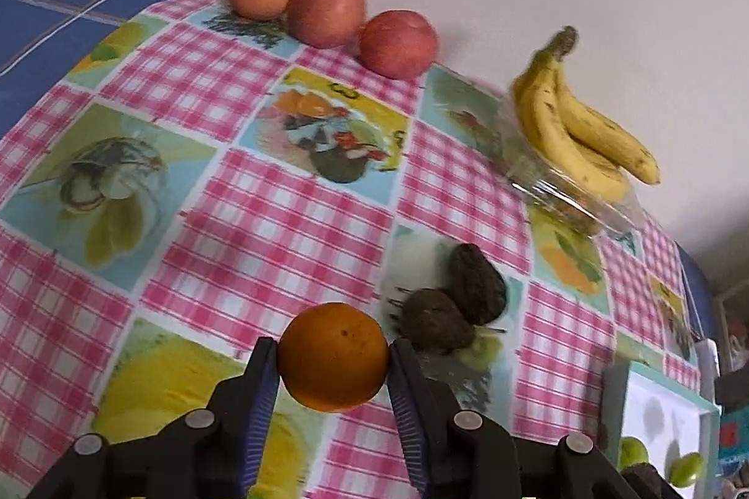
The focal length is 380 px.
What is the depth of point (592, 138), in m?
0.29
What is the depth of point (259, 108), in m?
0.27
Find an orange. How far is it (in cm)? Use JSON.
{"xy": [334, 354], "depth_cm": 10.2}
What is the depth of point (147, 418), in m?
0.16
